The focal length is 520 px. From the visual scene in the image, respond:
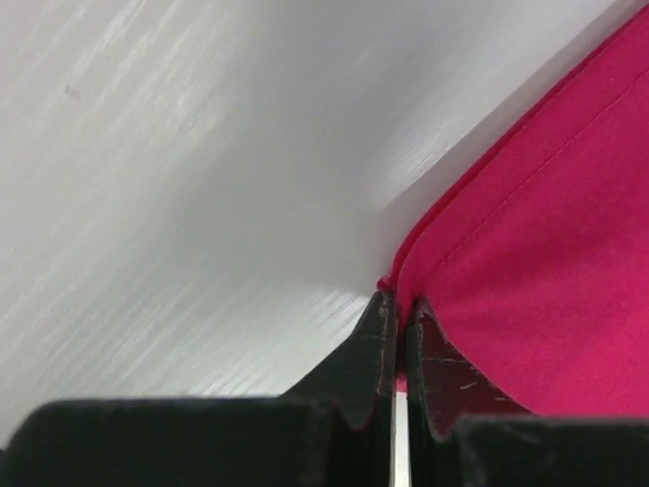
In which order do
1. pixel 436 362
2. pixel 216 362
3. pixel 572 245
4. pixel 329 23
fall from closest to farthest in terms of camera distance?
pixel 436 362 < pixel 329 23 < pixel 572 245 < pixel 216 362

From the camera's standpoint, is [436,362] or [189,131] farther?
[189,131]

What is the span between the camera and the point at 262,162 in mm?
137

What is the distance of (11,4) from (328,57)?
6.8 centimetres

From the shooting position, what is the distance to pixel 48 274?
150 millimetres

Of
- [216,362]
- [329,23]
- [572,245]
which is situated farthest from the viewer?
[216,362]

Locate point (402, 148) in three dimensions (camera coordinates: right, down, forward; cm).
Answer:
(2.1, -2.5, 13.5)

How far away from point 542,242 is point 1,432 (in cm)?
17.4

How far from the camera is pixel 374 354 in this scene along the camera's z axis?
0.098 m

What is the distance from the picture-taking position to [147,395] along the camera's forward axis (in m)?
0.170

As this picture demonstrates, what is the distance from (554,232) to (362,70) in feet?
0.231

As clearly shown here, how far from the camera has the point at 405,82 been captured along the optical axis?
0.418 ft

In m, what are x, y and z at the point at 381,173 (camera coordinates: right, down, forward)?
(0.016, -0.019, 0.138)

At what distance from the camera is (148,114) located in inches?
5.17

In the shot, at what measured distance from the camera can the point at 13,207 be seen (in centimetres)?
14.2

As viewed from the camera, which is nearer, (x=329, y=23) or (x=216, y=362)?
(x=329, y=23)

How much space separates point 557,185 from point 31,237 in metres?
0.140

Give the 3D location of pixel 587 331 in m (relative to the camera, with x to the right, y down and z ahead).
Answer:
(0.082, 0.028, 0.153)

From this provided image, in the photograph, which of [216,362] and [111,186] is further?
[216,362]

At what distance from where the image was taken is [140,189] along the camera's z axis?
0.458 feet

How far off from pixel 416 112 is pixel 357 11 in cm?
2.8

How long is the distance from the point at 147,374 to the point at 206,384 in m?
0.017

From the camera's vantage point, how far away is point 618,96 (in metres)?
0.128
